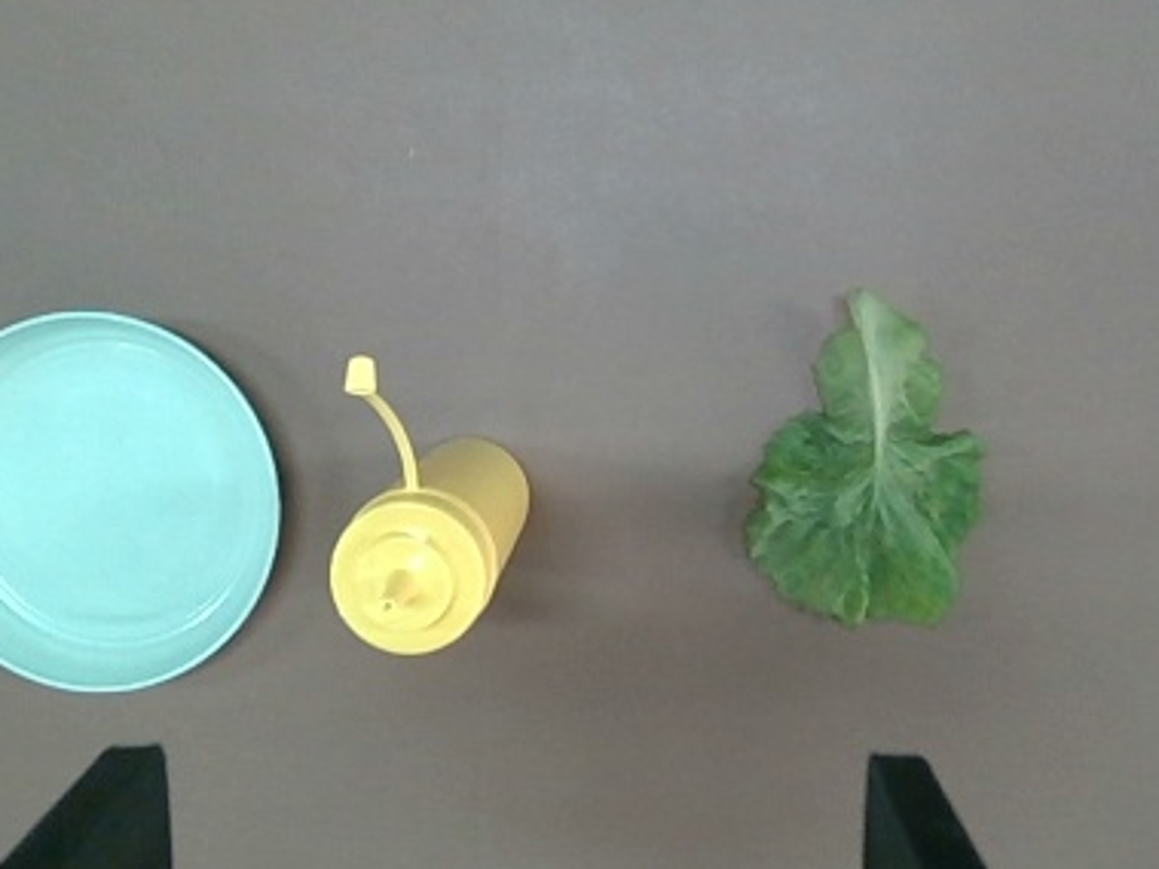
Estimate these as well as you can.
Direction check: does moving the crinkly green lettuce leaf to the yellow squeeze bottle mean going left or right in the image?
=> left
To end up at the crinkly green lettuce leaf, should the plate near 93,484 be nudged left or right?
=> right
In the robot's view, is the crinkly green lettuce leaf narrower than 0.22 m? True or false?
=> true
